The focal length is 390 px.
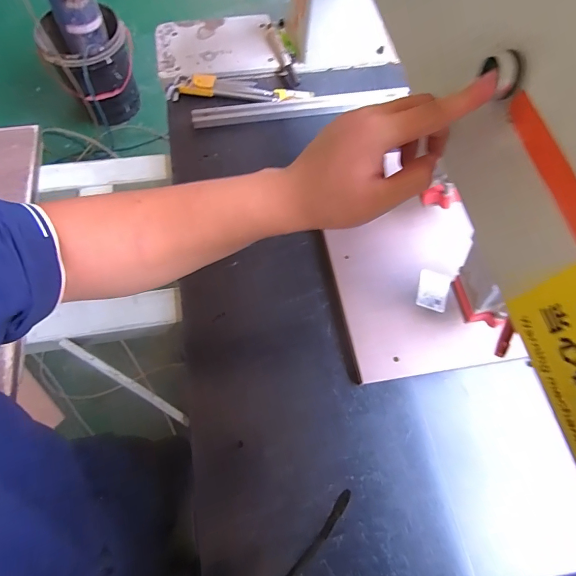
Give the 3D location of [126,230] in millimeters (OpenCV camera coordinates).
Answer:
(-132, -47, 307)

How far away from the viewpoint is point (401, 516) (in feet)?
1.658

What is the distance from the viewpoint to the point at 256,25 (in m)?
0.797

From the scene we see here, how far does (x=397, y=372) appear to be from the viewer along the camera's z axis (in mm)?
556

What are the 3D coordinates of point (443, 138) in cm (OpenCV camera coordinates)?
(11.7, -11.3, 29.2)

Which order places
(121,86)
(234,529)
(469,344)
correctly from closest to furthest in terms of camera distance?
(234,529), (469,344), (121,86)

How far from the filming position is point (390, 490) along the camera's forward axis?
516 millimetres

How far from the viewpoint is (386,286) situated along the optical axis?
602 mm

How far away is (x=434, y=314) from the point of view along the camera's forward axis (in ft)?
1.935

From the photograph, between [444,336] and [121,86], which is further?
[121,86]

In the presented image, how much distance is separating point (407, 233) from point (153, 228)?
0.439 metres

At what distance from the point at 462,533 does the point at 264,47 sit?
2.937 feet

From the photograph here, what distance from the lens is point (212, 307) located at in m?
0.602

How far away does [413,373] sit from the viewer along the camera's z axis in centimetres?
55.6

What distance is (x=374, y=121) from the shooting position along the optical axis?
0.862 feet

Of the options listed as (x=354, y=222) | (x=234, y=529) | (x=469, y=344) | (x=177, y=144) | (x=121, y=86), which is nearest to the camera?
(x=354, y=222)

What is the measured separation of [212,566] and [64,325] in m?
0.389

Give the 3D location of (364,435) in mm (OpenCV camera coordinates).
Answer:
(102, 197, 540)

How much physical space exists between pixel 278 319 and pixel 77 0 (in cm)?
144.6

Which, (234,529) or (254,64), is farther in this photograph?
(254,64)

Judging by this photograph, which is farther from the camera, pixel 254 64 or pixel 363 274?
pixel 254 64

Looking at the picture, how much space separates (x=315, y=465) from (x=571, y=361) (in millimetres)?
363

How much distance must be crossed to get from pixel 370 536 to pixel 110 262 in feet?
1.457
